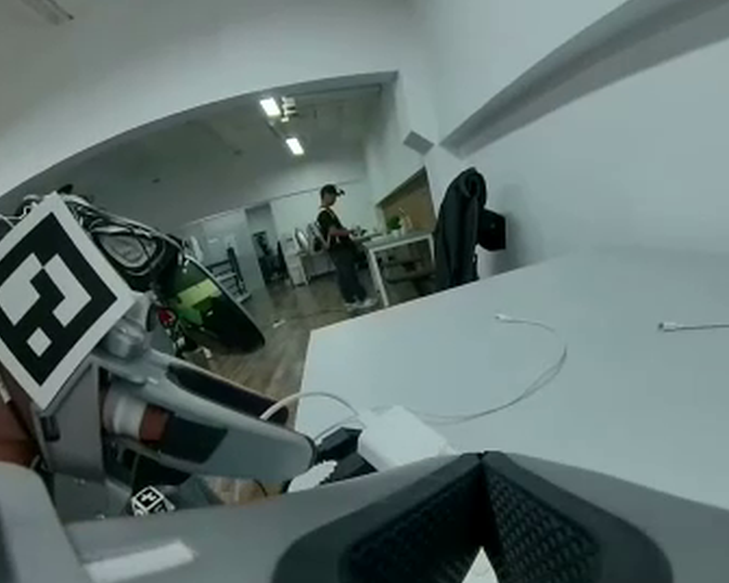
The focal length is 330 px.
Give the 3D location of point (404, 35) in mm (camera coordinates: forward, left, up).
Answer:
(2377, -173, 2147)

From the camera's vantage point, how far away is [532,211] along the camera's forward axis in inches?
63.74

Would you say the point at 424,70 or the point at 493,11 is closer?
the point at 493,11

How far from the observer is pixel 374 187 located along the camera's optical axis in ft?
17.619

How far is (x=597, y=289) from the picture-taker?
566mm

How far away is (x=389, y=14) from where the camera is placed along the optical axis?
92.01 inches

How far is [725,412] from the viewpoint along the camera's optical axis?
159mm

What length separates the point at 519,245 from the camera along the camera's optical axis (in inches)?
74.38

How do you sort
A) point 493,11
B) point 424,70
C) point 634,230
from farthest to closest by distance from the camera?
point 424,70
point 493,11
point 634,230

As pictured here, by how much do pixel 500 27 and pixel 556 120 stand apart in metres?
0.532

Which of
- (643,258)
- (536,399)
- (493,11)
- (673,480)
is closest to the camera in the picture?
(673,480)

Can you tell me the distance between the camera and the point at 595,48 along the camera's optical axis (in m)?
0.823

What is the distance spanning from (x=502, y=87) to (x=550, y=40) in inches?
17.07

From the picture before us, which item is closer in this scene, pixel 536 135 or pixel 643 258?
pixel 643 258

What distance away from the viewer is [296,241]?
18.108 ft

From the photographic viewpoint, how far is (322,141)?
526.5 centimetres

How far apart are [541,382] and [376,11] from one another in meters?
3.165

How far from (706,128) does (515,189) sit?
1.264 m

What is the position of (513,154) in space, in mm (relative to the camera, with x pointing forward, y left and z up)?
(1675, -817, 821)

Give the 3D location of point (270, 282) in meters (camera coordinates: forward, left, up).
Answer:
(5.667, 1.559, 0.141)

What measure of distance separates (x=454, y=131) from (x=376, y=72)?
0.914 meters

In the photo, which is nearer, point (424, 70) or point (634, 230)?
point (634, 230)

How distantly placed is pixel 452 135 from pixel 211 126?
14.492 feet
